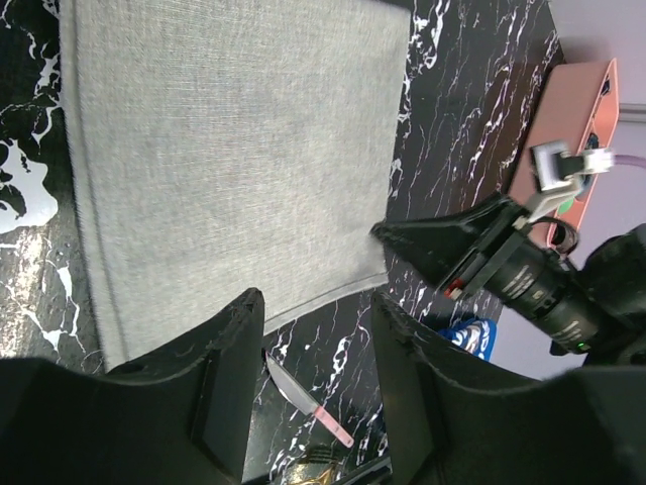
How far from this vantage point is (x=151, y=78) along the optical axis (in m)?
0.203

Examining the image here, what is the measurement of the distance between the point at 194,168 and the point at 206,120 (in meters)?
0.029

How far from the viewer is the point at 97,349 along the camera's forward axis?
8.77 inches

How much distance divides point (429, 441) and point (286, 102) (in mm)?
245

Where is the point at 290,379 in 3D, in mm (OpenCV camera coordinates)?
(-31, 122, 360)

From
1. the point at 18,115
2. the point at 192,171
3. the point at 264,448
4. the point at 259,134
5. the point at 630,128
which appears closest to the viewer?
the point at 18,115

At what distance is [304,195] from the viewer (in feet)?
0.998

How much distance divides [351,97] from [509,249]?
0.568 feet

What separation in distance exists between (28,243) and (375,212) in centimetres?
27.7

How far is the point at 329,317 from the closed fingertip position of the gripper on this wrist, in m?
0.239

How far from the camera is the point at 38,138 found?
17.6cm

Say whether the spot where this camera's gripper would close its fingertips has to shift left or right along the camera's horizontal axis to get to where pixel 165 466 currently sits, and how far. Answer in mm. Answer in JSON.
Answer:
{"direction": "left", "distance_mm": 24}

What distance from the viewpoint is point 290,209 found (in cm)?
29.8

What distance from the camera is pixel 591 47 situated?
0.632m

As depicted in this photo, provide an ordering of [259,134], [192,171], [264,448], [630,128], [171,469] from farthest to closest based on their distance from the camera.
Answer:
[630,128] → [264,448] → [259,134] → [192,171] → [171,469]

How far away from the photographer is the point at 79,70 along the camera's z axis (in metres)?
0.179

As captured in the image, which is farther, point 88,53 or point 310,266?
point 310,266

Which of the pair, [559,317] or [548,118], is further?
[548,118]

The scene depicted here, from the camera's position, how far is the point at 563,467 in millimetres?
37

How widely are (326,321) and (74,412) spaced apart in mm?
346

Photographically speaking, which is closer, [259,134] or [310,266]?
[259,134]

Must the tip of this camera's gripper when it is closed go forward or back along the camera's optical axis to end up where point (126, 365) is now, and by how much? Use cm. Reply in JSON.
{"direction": "back", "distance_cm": 7.8}

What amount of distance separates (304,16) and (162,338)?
23.0 centimetres

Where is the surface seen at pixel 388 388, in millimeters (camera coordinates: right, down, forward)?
(18, 40, 109)

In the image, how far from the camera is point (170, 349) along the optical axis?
0.278 ft

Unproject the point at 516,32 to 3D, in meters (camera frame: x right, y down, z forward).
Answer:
(0.252, -0.280, 0.511)

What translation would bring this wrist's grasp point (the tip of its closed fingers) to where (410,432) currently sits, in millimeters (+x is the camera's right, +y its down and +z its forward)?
(20, 20, -66)
